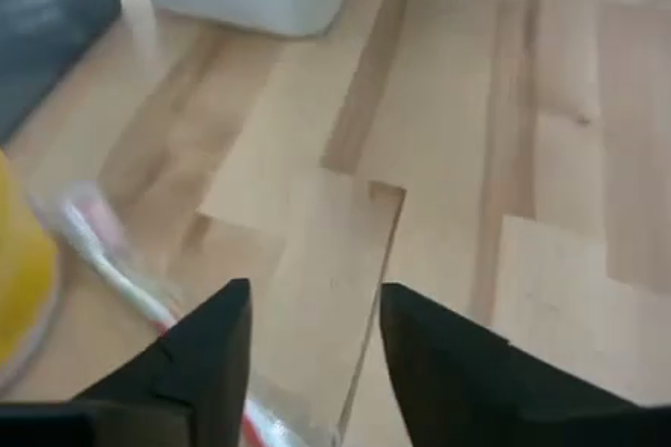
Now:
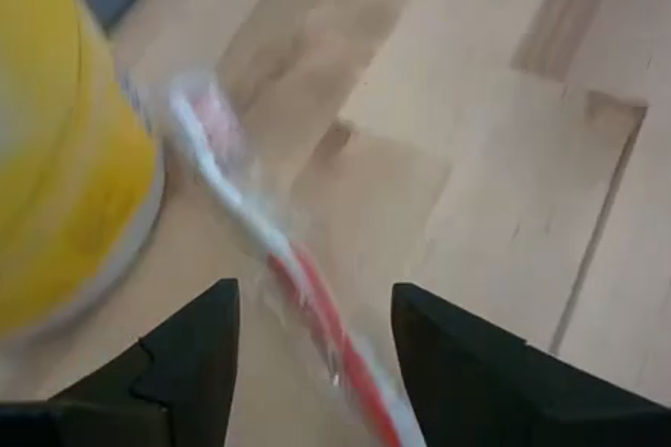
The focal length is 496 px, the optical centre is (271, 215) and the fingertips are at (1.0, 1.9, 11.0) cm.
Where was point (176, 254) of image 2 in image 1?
[76, 331]
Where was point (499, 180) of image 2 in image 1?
[317, 249]
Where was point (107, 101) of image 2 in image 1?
[23, 218]
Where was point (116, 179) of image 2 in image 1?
[28, 277]
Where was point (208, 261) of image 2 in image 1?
[103, 333]
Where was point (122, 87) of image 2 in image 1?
[27, 202]
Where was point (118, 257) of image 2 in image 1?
[29, 339]
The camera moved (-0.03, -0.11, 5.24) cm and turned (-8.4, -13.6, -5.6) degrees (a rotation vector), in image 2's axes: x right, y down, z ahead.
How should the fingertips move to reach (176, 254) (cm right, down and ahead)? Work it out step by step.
Match in image 1: (76, 331)
Lens distortion: small
Without the rotation = (76, 331) rotated by (8.4, 13.6, 5.6) degrees = (199, 239)
Disparity in x = 199 - 176 = 23 px
Pixels from centre = 199 - 271 = -72 px
Depth = (focal length * move right - pixels from centre * move ahead) / disparity = (496 * (-0.03) - (-72) * 5.24) / 23 = (-14.88 - (-377.28)) / 23 = 362.4 / 23 = 15.8 cm
Right of the camera = (x - centre x) * depth / focal length = (176 - 271) * 15.8 / 496 = -3.0 cm
Down from the camera = (y - centre y) * depth / focal length = (254 - 215) * 15.8 / 496 = 1.2 cm
Offset = (right, down, depth) - fingertips = (-3.0, 1.2, 15.8) - (1.0, 1.9, 11.0) = (-4.0, -0.7, 4.8) cm
Between the fingers? no
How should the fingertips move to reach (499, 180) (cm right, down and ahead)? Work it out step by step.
Match in image 1: (317, 249)
Lens distortion: small
Without the rotation = (317, 249) rotated by (8.4, 13.6, 5.6) degrees = (441, 186)
Disparity in x = 441 - 499 = -58 px
Pixels from centre = 441 - 271 = 170 px
Depth = (focal length * move right - pixels from centre * move ahead) / disparity = (496 * (-0.03) - 170 * 5.24) / (-58) = (-14.88 - 890.8) / (-58) = -905.68 / (-58) = 15.6 cm
Right of the camera = (x - centre x) * depth / focal length = (499 - 271) * 15.6 / 496 = 7.2 cm
Down from the camera = (y - centre y) * depth / focal length = (180 - 215) * 15.6 / 496 = -1.1 cm
Offset = (right, down, depth) - fingertips = (7.2, -1.1, 15.6) - (1.0, 1.9, 11.0) = (6.2, -3.0, 4.6) cm
Between the fingers? no
